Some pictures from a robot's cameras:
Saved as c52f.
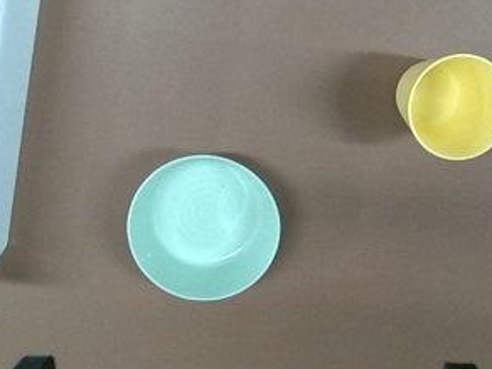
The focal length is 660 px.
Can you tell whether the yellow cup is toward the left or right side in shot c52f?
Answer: right
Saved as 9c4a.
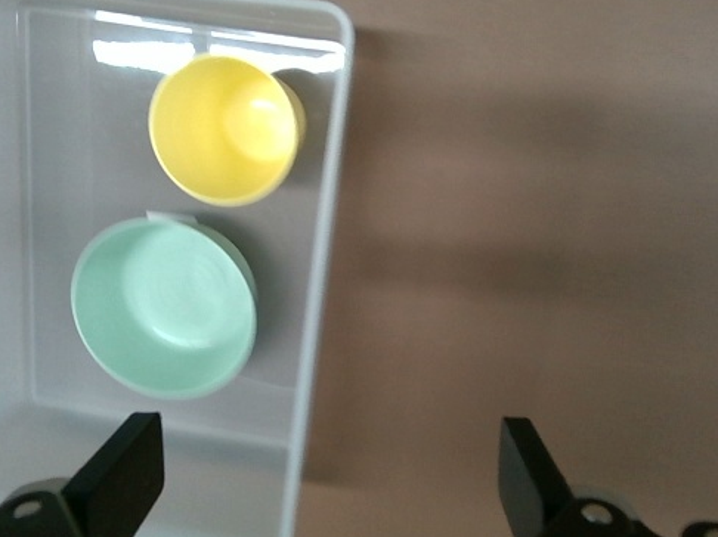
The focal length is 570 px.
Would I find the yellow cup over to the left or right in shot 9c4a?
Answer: left
